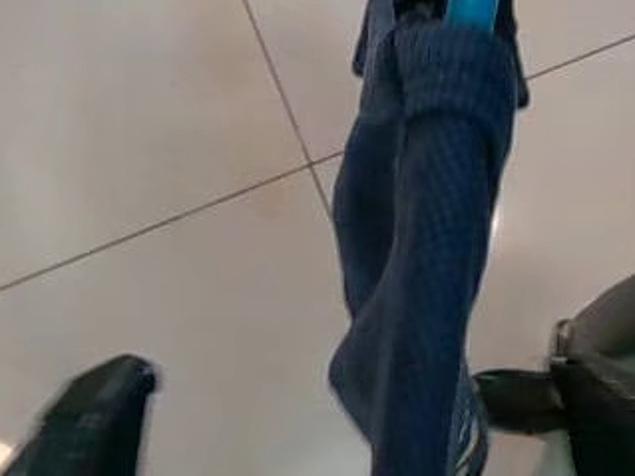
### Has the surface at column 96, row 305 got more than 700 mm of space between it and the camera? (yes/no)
Yes

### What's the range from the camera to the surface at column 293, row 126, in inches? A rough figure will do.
About 38 in.

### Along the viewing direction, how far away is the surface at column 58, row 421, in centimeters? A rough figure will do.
Estimated at 9 cm.

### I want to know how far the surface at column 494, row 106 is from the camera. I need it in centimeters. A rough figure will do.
It's about 10 cm away.

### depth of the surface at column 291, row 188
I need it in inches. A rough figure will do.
It's 37 in away.

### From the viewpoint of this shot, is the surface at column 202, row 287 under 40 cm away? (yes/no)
No

